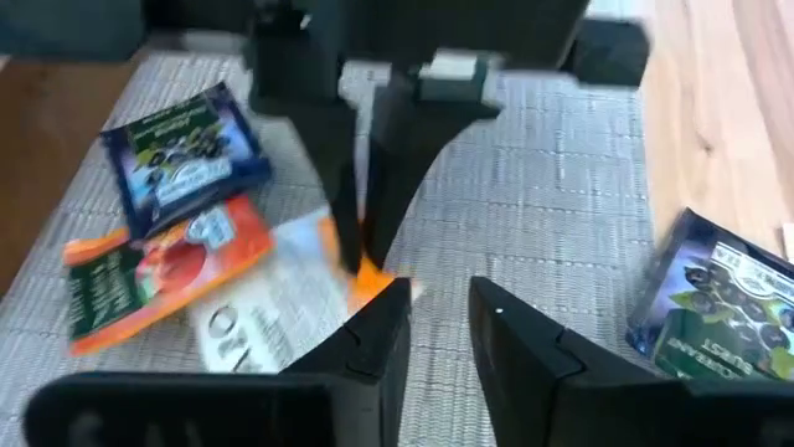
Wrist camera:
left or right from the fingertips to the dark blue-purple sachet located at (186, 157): Left.
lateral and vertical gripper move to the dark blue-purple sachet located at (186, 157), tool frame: Left: 4.3 inches, up: 0.9 inches.
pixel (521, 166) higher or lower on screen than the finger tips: Higher.
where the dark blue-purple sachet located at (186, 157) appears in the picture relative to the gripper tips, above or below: Above.
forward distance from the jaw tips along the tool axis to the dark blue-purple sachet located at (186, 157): 3.4 inches.
